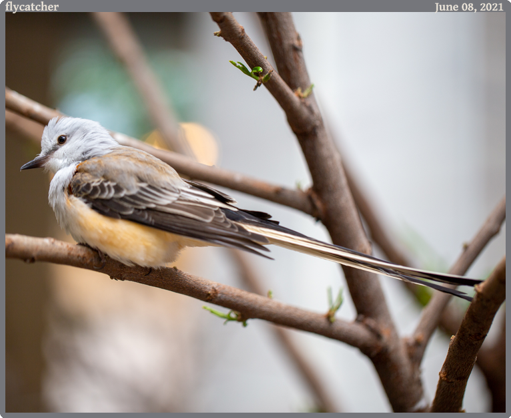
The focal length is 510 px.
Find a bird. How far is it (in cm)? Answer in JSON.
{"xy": [171, 210], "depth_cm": 26.4}
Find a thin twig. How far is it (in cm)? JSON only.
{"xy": [192, 290], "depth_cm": 27.9}
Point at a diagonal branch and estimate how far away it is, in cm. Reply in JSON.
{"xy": [328, 191], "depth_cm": 34.4}
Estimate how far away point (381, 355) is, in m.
0.350
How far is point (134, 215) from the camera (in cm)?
26.2
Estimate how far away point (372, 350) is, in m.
0.347
